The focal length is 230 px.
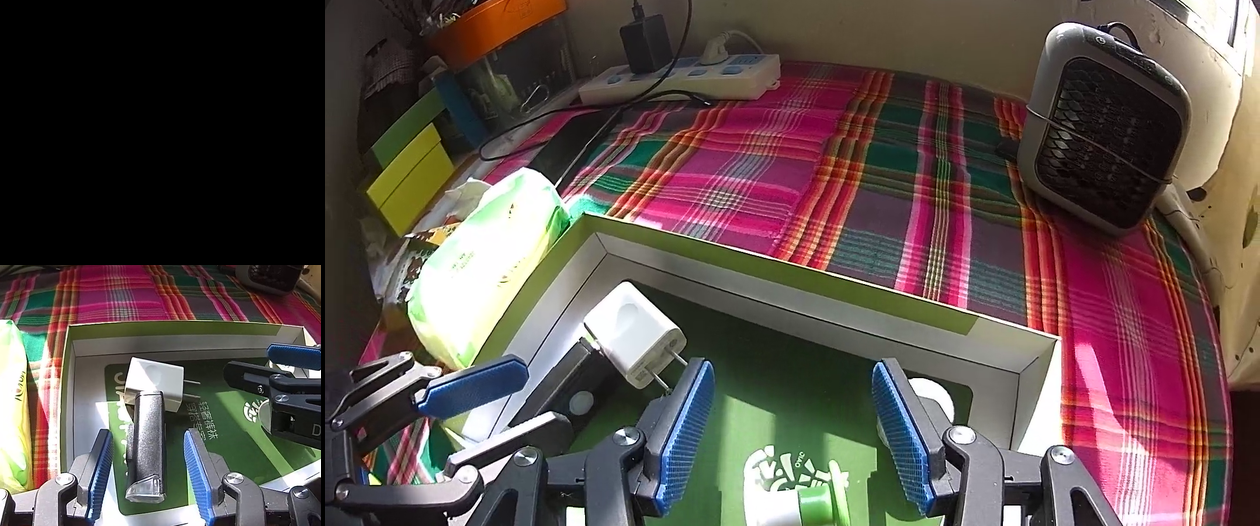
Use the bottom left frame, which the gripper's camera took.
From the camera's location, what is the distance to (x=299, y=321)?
0.294 meters

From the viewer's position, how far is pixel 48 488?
0.073 m

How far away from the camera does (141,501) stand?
0.114 m

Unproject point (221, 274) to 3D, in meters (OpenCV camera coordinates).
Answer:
(0.109, -0.204, 0.341)

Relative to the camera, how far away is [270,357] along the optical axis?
18.7cm

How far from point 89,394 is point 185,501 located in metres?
0.104

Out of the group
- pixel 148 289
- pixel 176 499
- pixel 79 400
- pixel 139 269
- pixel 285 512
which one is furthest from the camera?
pixel 139 269

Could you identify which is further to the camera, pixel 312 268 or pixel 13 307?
pixel 312 268

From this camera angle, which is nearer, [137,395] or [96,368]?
[137,395]

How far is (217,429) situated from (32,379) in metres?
0.153

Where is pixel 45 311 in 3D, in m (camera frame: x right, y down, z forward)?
(-0.126, -0.091, 0.216)

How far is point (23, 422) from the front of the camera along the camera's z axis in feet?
0.406

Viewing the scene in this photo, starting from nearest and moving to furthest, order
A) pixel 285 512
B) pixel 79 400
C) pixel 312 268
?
pixel 285 512 → pixel 79 400 → pixel 312 268

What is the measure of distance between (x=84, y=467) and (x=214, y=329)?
157mm

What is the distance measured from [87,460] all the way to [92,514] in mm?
28

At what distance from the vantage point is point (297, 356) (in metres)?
0.163

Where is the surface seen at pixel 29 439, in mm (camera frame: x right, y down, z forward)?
(-84, 30, 128)

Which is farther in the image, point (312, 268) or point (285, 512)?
point (312, 268)

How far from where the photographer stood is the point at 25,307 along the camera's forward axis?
0.712ft

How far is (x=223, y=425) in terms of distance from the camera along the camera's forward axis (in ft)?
0.555

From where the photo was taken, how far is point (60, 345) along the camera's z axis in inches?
7.53

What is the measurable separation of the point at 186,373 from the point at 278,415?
0.107 meters

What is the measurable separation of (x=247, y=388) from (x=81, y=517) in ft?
0.395
